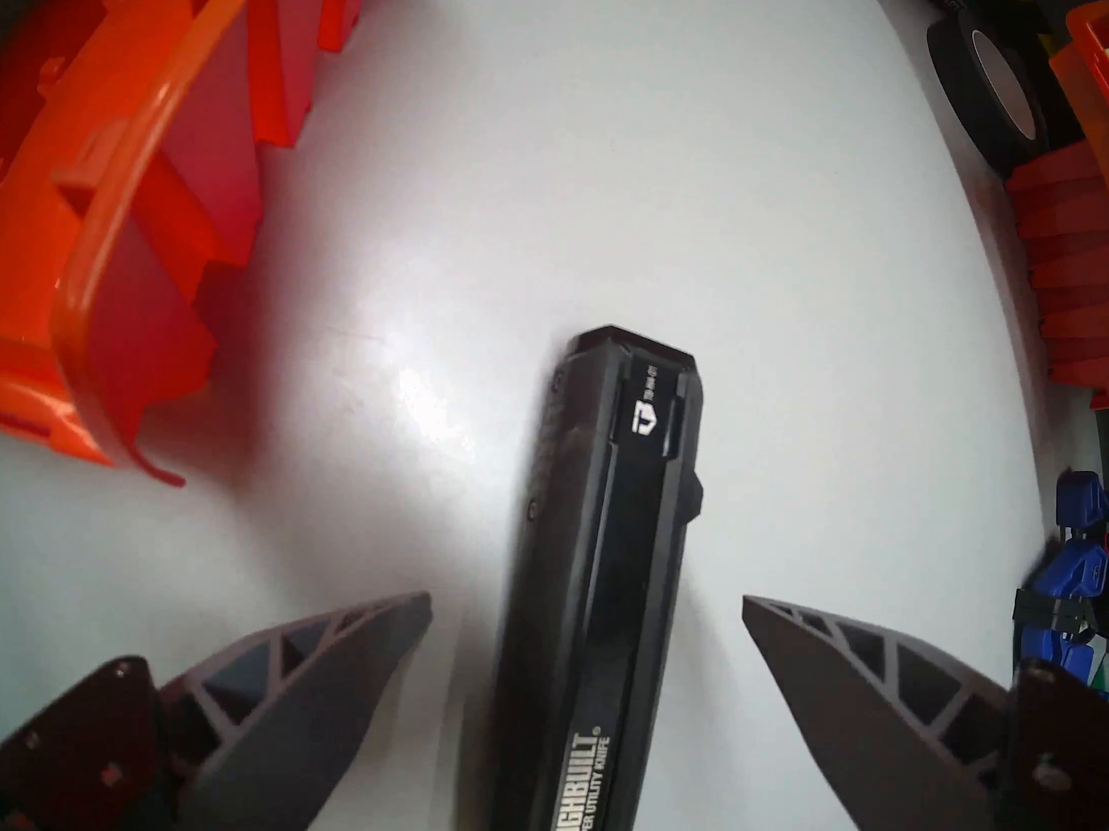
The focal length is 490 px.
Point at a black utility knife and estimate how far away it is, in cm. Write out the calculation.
Location: (601, 606)
Opposite edges: (501, 638), (663, 671)
Apparent size = √((663 - 501)² + (671 - 638)²) = 165 px
Physical size ≈ 3.9 cm
Distance = focal length · physical size / apparent size = 490 · 3.9 / 165 = 11.6 cm
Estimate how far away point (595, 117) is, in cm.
13.4
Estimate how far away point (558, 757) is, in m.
0.103
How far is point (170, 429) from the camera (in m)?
0.095
